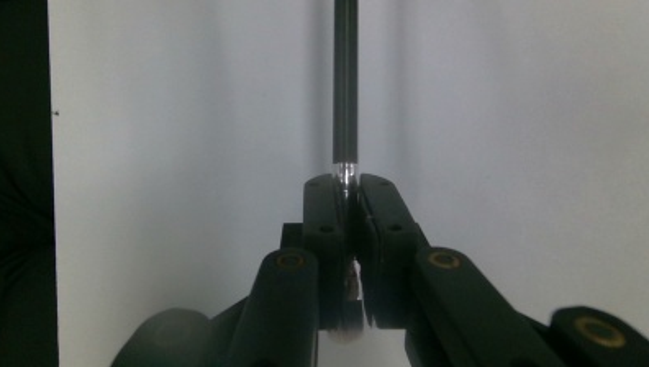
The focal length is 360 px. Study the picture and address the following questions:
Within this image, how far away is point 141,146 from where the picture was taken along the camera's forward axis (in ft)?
0.484

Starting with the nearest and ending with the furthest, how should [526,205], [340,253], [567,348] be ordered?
[567,348]
[340,253]
[526,205]

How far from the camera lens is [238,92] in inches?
5.83

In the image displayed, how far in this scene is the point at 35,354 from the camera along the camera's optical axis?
0.237 meters

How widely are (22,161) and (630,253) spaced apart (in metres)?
0.364

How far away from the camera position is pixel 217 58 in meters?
0.150

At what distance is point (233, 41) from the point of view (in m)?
0.150

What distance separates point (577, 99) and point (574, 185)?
3.5 cm

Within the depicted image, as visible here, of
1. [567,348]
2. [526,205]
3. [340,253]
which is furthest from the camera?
[526,205]

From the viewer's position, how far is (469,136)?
0.473 ft

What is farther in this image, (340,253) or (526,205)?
(526,205)

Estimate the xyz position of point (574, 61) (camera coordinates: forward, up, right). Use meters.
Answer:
(0.145, 0.049, 0.101)

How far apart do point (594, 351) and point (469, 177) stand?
97 mm

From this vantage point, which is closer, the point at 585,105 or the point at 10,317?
the point at 585,105

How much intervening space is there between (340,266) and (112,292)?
11.6 cm

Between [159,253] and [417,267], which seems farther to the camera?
[159,253]

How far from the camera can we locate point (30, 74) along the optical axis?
0.270m

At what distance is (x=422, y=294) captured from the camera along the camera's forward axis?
65mm

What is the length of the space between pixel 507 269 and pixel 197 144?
0.438 ft

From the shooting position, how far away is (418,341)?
2.73 inches

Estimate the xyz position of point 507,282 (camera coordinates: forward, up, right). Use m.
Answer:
(0.139, -0.038, 0.071)

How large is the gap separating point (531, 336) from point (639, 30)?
0.522 feet

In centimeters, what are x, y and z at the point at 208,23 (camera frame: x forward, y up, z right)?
(15.1, 6.9, -5.0)
